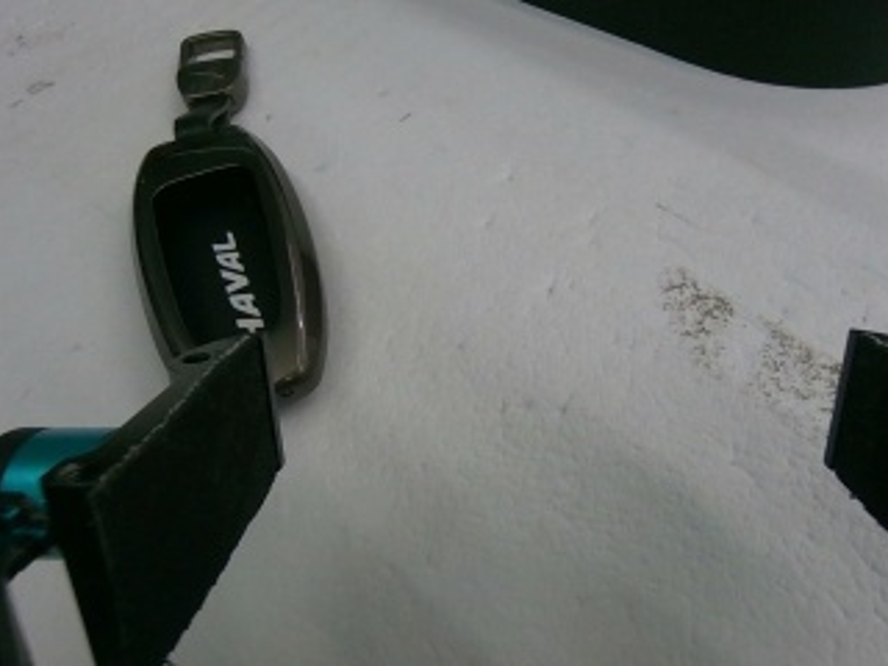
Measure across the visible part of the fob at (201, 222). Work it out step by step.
Real size ~ 4.0 cm
Edge pixels: (134, 234), (301, 206)
Apparent size = sqrt((301 - 134)**2 + (234 - 206)**2) = 169 px
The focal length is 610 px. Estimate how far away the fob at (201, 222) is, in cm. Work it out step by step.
Distance from the camera = focal length * real size / apparent size = 610 * 4.0 / 169 = 14.4 cm
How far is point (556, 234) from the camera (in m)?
0.164
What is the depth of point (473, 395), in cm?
13.8
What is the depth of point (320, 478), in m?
0.127
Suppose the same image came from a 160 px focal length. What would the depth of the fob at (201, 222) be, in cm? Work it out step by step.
Distance from the camera = focal length * real size / apparent size = 160 * 4.0 / 169 = 3.8 cm
